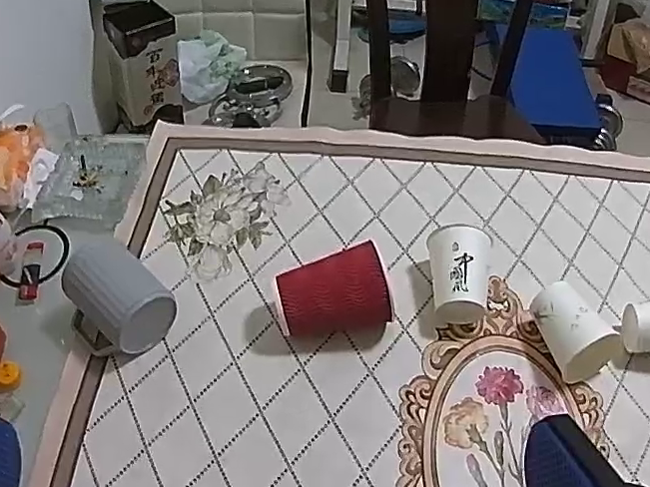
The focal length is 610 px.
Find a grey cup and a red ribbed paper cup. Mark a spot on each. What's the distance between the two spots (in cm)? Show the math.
Grey cup: at (128, 311), depth ≈ 56.5 cm
Red ribbed paper cup: at (339, 293), depth ≈ 57.4 cm
Offset across the image ≈ 20.0 cm
Depth offset = 57.4 - 56.5 = 0.9 cm
Straight-line distance = √(offset across the image² + depth offset²) = √(20.0² + 0.9²) = 20.0 cm
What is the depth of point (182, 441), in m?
0.549
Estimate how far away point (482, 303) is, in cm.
58.1
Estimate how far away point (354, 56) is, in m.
2.229
